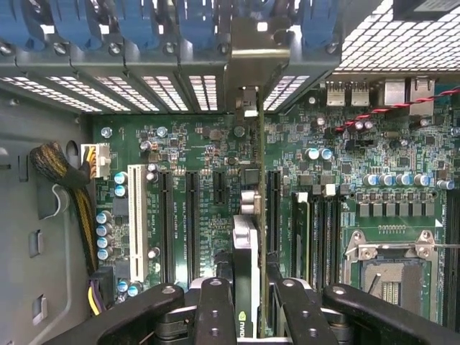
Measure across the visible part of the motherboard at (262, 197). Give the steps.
Physical size ≈ 27.6 cm
Opposite edges: (96, 187), (445, 209)
Size in pixels = √((445 − 96)² + (209 − 187)²) = 350 px
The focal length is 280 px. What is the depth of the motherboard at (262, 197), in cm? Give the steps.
Depth = focal length × physical size / size in pixels = 280 × 27.6 / 350 = 22.1 cm
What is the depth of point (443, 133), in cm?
22.1
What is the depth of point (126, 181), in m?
0.21
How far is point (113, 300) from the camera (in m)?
0.21
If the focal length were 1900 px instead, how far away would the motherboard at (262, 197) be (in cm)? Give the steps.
Depth = focal length × physical size / size in pixels = 1900 × 27.6 / 350 = 149.8 cm
